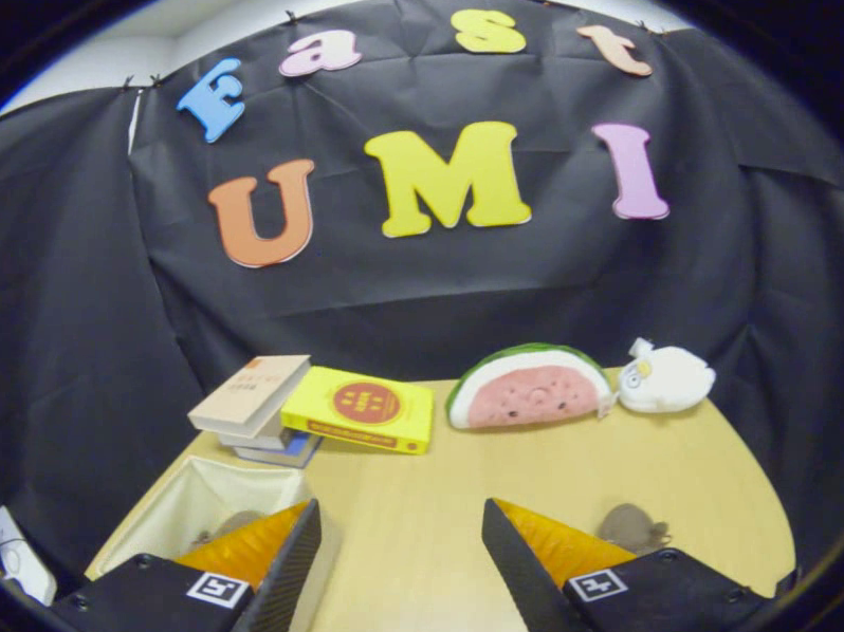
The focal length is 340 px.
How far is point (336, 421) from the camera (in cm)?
55.4
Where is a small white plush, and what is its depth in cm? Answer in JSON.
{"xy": [665, 377], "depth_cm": 48.2}
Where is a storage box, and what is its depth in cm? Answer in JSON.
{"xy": [214, 488], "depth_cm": 39.6}
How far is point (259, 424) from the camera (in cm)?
56.1
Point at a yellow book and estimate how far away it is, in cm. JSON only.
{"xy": [360, 409], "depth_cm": 59.1}
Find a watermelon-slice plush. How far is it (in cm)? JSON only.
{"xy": [538, 383], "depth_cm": 54.6}
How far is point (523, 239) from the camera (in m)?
0.72
